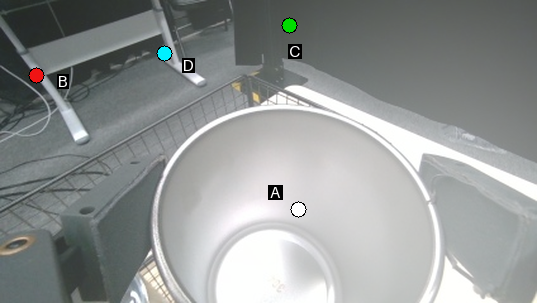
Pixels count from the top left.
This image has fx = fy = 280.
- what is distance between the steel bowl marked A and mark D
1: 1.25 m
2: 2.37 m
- 2
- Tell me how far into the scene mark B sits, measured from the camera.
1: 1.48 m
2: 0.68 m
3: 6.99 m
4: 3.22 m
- 1
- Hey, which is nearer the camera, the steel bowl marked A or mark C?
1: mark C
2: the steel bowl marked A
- 2
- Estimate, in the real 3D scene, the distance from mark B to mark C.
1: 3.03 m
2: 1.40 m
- 2
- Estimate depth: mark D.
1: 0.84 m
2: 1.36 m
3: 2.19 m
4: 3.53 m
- 3
